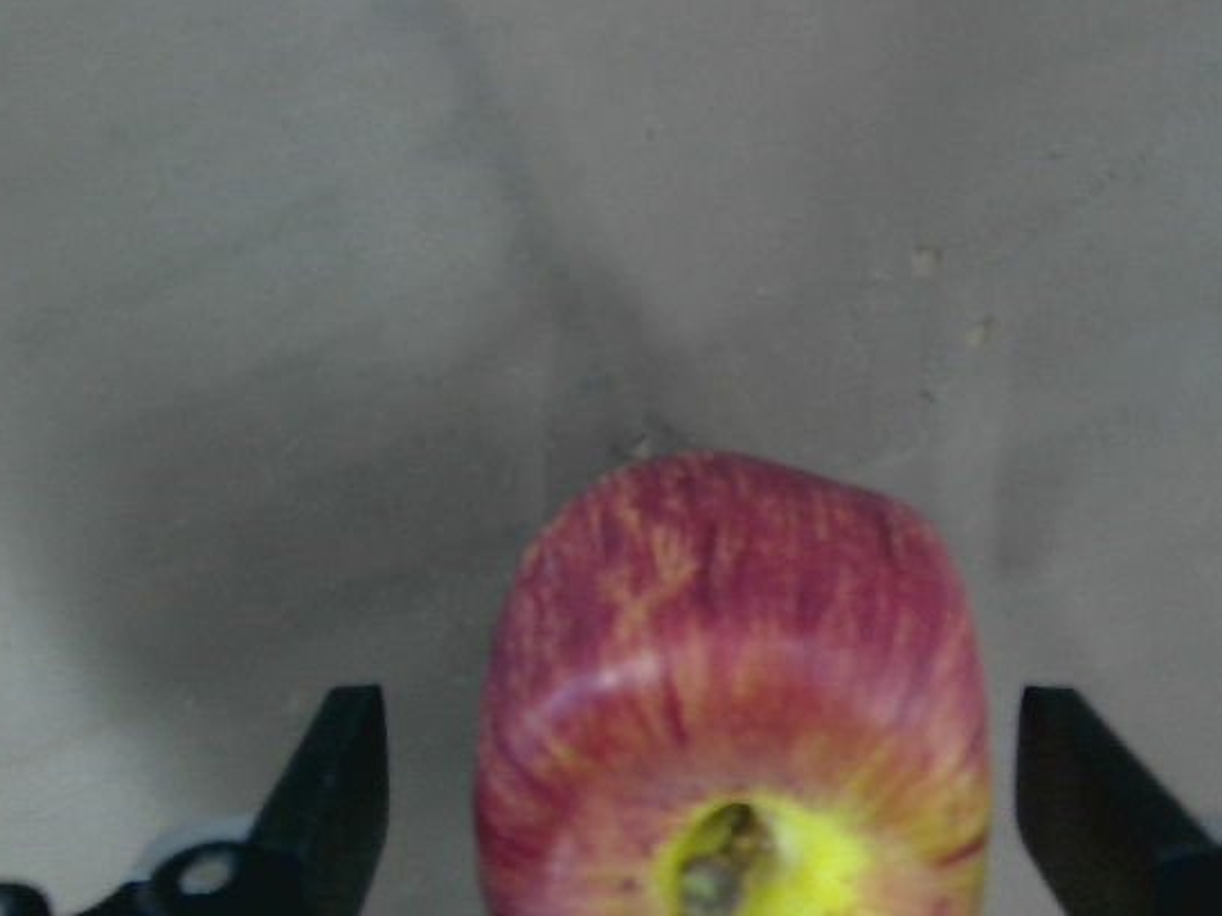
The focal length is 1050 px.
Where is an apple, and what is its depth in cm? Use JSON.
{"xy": [734, 725], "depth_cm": 10.5}
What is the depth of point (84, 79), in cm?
14.6
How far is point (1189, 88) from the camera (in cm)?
14.6
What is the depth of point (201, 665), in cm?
17.2
